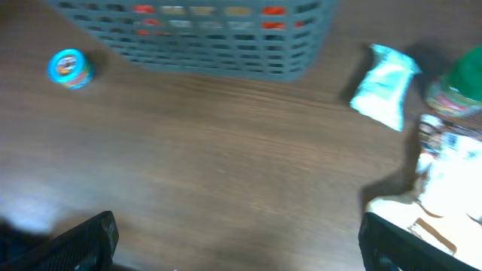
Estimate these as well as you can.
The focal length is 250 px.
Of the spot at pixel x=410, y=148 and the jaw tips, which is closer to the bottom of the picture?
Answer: the jaw tips
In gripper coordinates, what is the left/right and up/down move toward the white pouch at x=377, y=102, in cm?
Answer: right by 19.7 cm, then down by 3.0 cm
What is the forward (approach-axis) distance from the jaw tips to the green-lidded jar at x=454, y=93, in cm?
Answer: 24.0 cm
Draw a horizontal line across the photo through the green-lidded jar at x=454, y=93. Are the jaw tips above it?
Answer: no
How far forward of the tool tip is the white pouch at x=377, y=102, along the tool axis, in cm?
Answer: 26.5 cm
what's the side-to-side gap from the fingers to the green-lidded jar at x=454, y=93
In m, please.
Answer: right by 0.280 m
